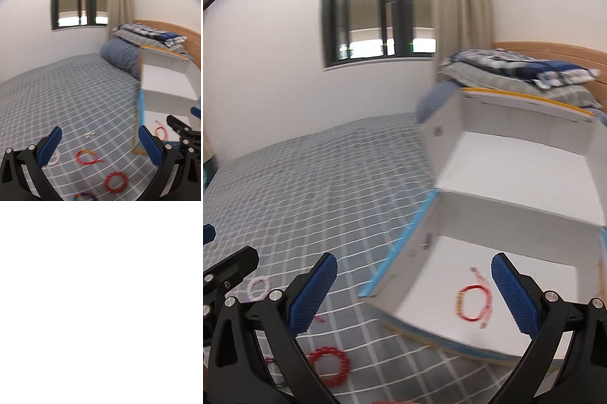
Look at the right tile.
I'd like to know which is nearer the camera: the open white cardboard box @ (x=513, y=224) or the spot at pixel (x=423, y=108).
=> Should be the open white cardboard box @ (x=513, y=224).
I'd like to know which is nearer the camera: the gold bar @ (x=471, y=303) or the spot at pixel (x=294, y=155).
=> Should be the gold bar @ (x=471, y=303).
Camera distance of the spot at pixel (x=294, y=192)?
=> I'd estimate 62.2 cm.
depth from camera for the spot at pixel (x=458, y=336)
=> It's about 22.9 cm away.
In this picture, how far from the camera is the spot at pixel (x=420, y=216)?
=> 28.7 cm.
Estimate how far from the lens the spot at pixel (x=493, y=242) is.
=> 34.1 cm, roughly.
